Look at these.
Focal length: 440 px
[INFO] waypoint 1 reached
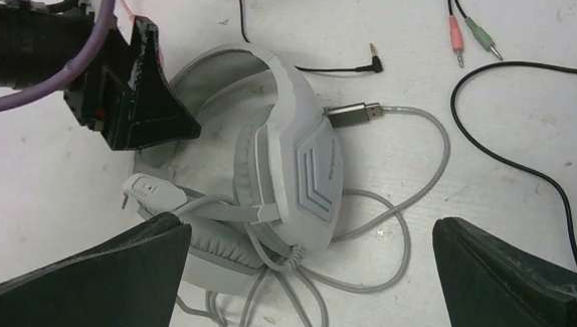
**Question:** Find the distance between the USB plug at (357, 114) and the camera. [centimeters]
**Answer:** 37.0 cm

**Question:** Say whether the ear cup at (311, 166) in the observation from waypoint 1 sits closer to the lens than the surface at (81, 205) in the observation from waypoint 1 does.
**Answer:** yep

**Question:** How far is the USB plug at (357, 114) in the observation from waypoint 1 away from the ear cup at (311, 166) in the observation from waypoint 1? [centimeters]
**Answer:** 8.8 cm

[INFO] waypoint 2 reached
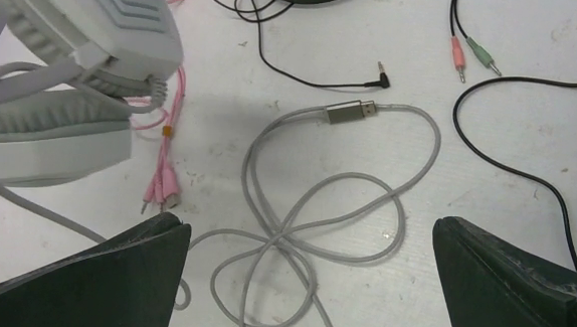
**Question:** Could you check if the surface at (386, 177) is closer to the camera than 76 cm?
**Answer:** yep

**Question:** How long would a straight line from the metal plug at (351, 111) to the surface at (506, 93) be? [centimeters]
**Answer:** 13.5 cm

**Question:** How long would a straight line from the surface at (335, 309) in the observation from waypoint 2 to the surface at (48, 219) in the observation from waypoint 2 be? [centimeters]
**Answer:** 36.3 cm

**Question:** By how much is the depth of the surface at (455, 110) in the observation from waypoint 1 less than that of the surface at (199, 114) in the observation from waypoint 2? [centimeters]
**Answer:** 14.6 cm

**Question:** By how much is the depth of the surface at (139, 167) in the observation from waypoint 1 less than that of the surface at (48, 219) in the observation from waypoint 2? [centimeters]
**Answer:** 10.0 cm

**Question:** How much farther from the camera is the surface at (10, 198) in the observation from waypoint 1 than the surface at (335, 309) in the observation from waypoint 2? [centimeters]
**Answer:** 15.8 cm

